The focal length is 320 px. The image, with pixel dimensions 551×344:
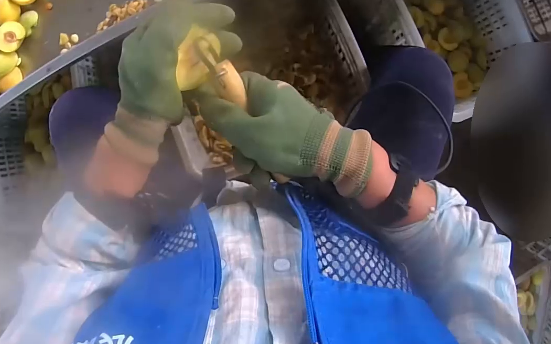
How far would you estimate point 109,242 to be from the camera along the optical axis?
251mm

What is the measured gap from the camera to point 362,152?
248 mm

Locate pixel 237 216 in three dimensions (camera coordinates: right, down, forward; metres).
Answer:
(-0.032, 0.038, 0.273)

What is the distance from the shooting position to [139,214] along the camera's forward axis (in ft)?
0.945

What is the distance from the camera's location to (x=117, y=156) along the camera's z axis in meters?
0.245

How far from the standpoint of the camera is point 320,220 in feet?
0.803

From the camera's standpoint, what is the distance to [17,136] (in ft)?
2.201

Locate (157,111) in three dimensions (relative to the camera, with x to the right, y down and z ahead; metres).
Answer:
(-0.091, -0.049, 0.240)

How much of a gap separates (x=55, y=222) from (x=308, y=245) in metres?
0.223

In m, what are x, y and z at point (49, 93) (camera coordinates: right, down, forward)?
(-0.596, -0.225, 0.696)

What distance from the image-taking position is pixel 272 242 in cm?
24.4

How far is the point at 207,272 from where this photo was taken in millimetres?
211

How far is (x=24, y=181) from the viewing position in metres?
0.678
